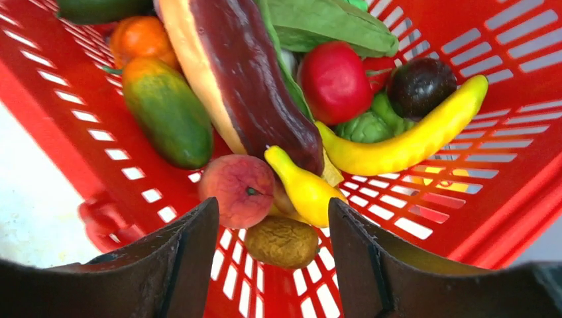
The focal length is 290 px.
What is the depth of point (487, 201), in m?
0.179
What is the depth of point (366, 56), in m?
0.295
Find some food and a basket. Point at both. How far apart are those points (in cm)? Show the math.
Food: at (166, 108), depth ≈ 21.0 cm
Basket: at (473, 214), depth ≈ 17.9 cm
Gap across the image ≈ 21.8 cm
Depth gap = 21.0 - 17.9 = 3.1 cm
Straight-line distance = sqrt(gap across the image^2 + depth gap^2) = sqrt(21.8^2 + 3.1^2) = 22.0 cm
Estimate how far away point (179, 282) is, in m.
0.085
